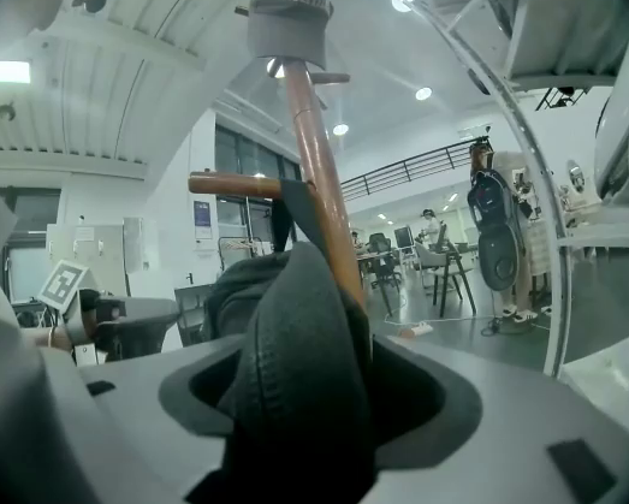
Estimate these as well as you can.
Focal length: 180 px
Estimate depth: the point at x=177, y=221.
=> roughly 2.36 m
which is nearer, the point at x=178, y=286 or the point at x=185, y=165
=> the point at x=178, y=286
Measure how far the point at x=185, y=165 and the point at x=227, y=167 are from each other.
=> roughly 1.20 m
